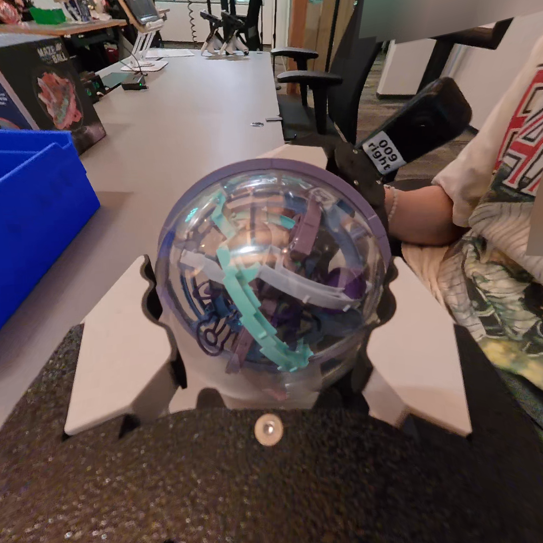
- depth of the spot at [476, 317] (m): 0.267
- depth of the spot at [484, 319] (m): 0.260
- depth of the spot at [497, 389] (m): 0.062
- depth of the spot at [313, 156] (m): 0.201
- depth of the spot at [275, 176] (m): 0.122
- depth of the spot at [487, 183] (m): 0.294
